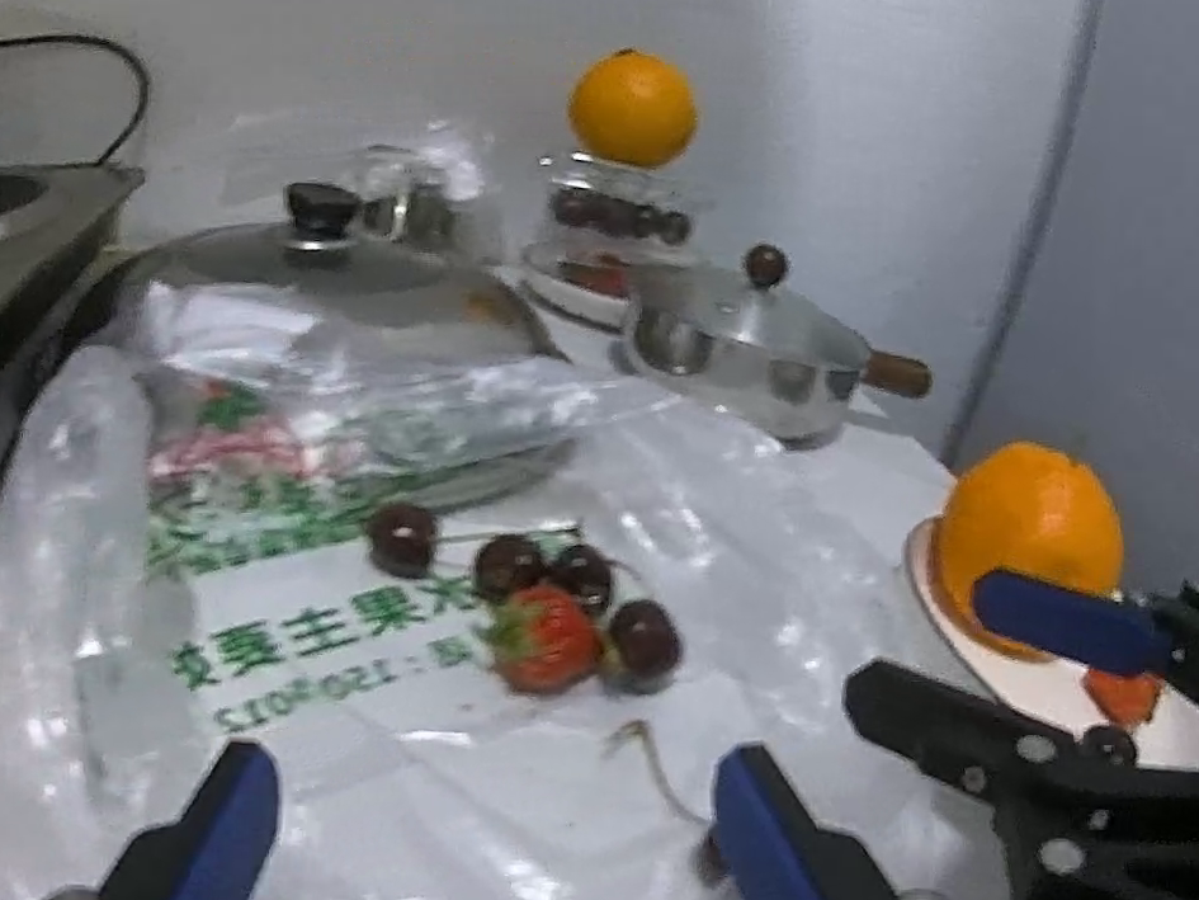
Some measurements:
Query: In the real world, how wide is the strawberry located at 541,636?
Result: Around 0.033m across.
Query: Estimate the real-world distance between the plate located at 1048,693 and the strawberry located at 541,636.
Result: Just about 0.246m.
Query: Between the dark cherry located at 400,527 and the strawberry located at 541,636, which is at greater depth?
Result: That's the dark cherry.
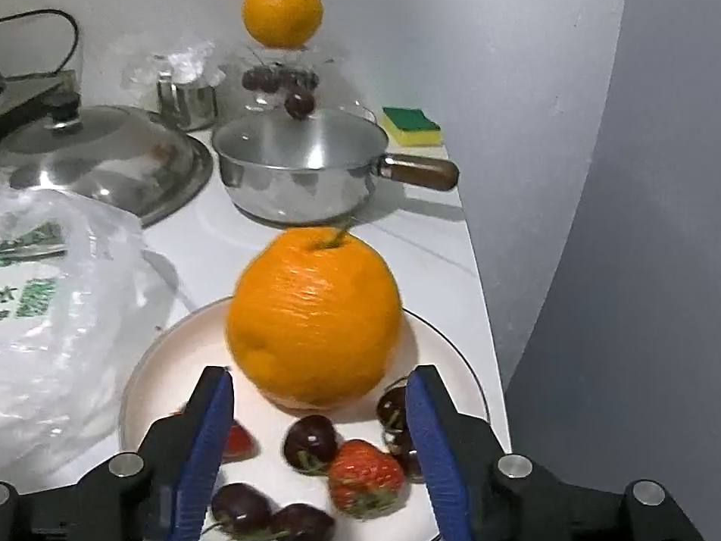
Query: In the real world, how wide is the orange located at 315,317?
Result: Around 0.084m across.
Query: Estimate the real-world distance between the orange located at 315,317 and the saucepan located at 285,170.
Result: Just about 0.198m.
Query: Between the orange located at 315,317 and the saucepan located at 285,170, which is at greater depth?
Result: That's the saucepan.
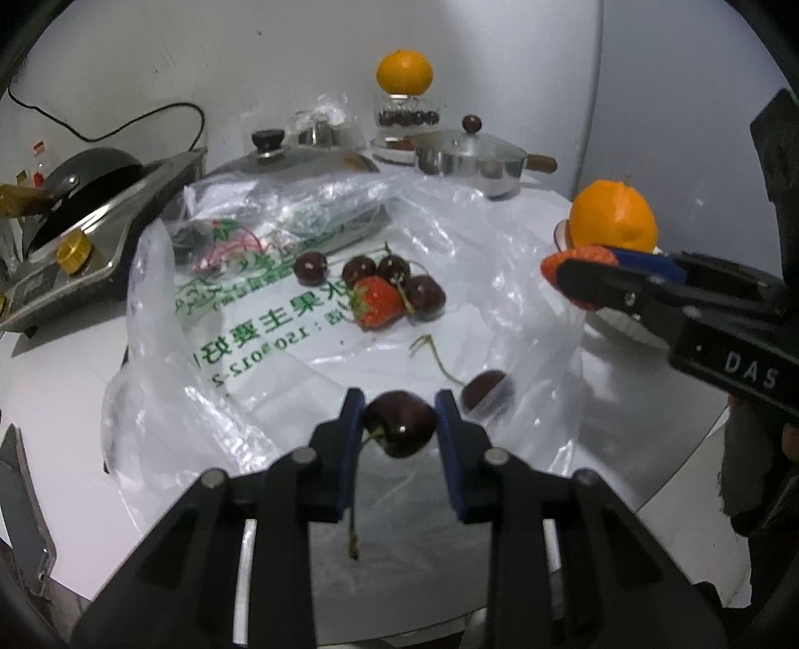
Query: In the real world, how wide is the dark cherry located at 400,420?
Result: Around 0.023m across.
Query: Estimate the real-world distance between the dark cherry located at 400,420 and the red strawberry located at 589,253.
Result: Just about 0.112m.
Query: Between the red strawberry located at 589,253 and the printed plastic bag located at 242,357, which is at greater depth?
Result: That's the printed plastic bag.
